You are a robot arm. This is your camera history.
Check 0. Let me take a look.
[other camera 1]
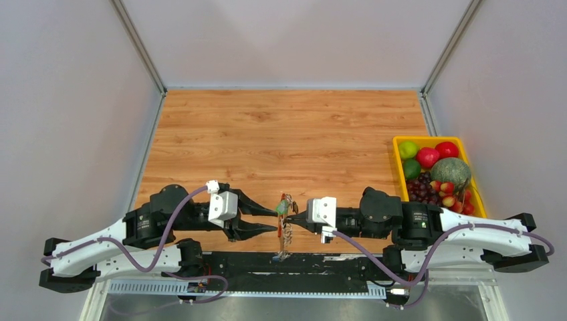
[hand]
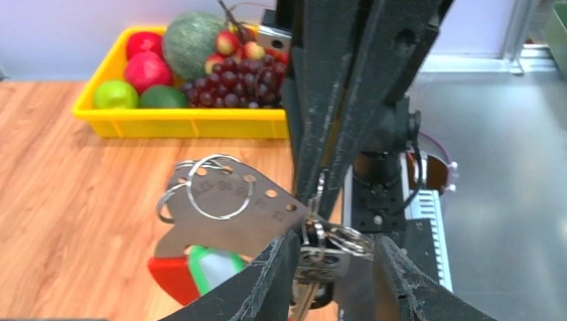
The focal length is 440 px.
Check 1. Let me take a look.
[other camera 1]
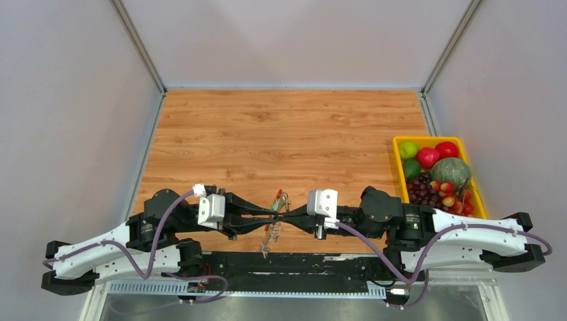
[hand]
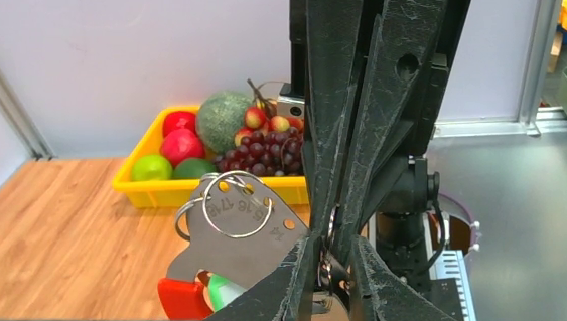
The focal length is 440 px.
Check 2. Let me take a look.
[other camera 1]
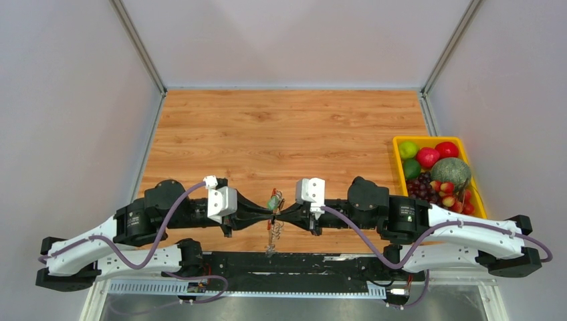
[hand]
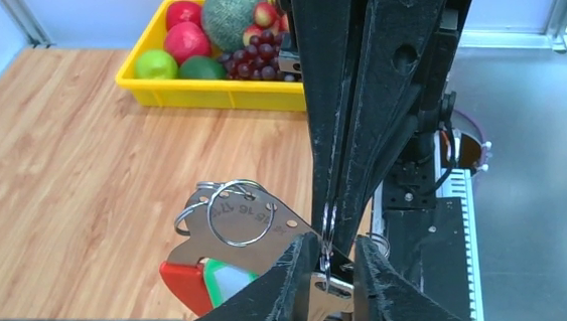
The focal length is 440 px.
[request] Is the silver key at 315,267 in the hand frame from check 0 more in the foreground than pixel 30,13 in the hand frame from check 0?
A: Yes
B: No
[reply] A
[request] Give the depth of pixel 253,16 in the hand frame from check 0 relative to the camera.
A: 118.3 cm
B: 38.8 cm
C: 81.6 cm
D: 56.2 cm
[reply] C
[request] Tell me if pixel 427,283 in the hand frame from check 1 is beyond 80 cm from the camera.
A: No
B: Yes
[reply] A
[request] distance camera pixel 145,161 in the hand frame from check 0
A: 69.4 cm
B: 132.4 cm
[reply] A
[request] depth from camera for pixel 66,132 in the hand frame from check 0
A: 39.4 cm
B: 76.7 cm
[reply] B
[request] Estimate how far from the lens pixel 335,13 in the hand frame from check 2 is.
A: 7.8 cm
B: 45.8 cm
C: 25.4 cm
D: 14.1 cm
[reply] D
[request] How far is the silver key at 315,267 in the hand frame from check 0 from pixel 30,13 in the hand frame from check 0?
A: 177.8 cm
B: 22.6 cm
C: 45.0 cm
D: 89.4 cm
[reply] D
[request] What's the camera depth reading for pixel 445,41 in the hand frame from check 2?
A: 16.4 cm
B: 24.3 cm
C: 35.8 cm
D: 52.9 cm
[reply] A
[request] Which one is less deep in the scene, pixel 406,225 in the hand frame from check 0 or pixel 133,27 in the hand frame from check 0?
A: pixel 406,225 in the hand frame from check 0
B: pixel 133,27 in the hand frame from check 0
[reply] A
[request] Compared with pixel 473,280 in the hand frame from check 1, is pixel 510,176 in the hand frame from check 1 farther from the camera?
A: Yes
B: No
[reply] A
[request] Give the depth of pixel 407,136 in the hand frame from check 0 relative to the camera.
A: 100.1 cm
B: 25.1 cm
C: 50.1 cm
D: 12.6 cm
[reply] C
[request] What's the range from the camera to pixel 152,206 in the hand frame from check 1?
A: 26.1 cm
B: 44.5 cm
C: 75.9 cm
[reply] C
